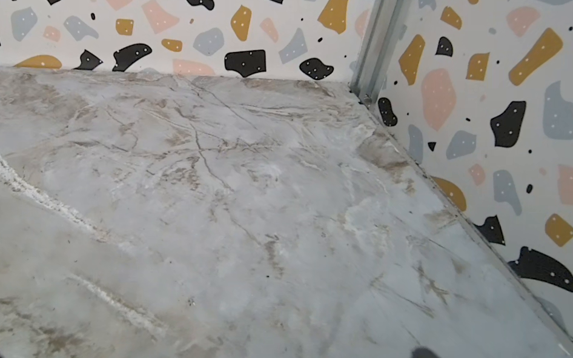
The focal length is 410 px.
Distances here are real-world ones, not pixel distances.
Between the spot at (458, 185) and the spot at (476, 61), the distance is 4.6 in.
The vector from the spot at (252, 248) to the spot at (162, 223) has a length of 2.6 in.
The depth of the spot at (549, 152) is 15.0 in.
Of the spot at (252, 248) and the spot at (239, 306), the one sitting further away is the spot at (252, 248).
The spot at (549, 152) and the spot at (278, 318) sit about 10.6 in from each other.
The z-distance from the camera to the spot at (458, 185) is 18.4 in.
